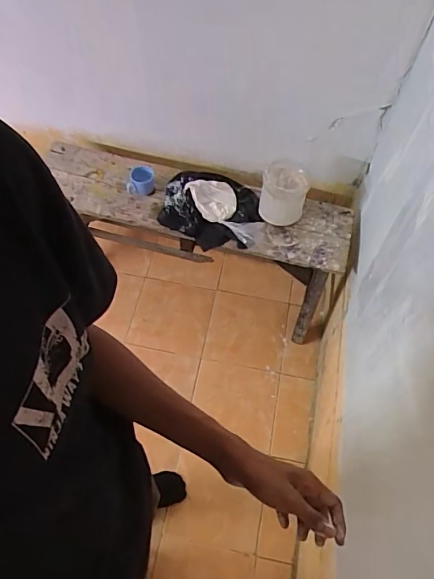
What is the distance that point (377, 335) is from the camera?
3.565ft

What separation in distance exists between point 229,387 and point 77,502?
3.584 feet

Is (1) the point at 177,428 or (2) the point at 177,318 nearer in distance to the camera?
(1) the point at 177,428

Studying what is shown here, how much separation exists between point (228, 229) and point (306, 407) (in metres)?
0.711

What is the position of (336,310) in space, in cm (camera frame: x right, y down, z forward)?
(39.9, 7.1, 151.3)

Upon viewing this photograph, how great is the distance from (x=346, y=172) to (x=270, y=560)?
125.5 centimetres

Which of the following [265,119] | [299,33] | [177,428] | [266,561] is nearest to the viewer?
[177,428]

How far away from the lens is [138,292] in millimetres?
1845

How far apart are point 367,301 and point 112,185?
89.5cm

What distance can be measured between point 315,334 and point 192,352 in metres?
0.482

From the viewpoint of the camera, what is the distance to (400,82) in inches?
47.78

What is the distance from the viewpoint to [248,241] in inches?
54.45

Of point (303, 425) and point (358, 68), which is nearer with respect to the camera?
point (358, 68)

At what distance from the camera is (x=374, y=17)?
0.991m

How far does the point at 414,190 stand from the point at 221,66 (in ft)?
2.446

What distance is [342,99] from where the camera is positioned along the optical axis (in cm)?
131.0

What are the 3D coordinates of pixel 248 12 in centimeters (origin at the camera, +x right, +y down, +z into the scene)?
(7.8, -68.4, 111.6)

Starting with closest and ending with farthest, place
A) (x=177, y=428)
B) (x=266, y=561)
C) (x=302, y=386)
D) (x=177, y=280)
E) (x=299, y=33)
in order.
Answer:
(x=177, y=428)
(x=299, y=33)
(x=266, y=561)
(x=302, y=386)
(x=177, y=280)

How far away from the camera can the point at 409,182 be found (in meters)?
1.087

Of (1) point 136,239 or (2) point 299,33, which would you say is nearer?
(2) point 299,33

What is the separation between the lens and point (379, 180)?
134.2cm

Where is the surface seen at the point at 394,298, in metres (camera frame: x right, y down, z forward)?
(0.407, 0.020, 1.035)

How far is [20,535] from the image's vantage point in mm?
601
